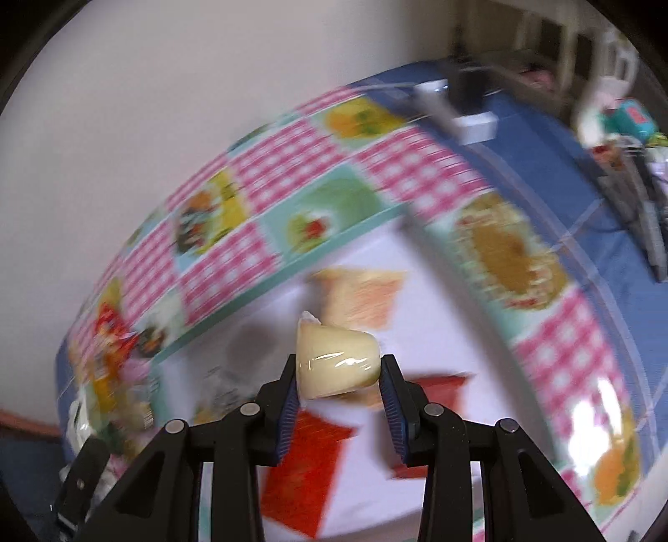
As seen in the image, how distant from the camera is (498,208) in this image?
19.1 centimetres

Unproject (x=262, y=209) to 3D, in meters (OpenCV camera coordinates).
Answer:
(-0.084, -0.093, 0.265)

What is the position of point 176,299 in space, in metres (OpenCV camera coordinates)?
(-0.191, 0.008, 0.261)

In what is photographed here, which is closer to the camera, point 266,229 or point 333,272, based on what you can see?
point 333,272

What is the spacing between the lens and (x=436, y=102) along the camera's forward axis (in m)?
0.230

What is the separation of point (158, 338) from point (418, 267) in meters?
0.296

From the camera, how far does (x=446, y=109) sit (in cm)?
22.2

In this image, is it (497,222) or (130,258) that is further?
(130,258)

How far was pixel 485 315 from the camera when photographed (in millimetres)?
157

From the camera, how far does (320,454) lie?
0.520 ft

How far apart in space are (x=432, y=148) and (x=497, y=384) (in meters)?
0.240

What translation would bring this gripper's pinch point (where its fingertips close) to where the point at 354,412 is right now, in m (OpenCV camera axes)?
(0.011, 0.050, 0.044)

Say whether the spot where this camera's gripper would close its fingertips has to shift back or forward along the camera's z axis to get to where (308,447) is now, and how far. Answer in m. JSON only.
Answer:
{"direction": "forward", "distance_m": 0.033}

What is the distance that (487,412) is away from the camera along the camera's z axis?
147 millimetres

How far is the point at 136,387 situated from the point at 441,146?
40.8 cm

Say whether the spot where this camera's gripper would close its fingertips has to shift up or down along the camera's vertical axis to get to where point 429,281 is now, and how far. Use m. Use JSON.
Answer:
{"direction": "up", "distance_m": 0.046}

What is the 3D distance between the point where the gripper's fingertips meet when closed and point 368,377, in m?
0.025

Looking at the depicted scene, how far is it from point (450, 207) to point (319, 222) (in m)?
0.124

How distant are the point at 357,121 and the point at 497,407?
1.131 feet

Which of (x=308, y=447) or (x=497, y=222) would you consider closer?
(x=308, y=447)

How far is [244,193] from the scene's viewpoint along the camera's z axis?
0.919 feet

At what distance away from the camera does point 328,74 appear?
0.296 meters

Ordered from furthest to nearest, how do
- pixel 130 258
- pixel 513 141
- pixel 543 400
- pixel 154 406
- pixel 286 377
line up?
1. pixel 130 258
2. pixel 513 141
3. pixel 154 406
4. pixel 543 400
5. pixel 286 377

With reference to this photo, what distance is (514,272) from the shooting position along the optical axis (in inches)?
6.75

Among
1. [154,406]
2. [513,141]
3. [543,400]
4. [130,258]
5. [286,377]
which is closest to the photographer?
[286,377]

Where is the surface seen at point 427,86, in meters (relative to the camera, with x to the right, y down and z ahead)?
(0.117, -0.274, 0.241)

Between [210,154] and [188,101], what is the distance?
9.9 centimetres
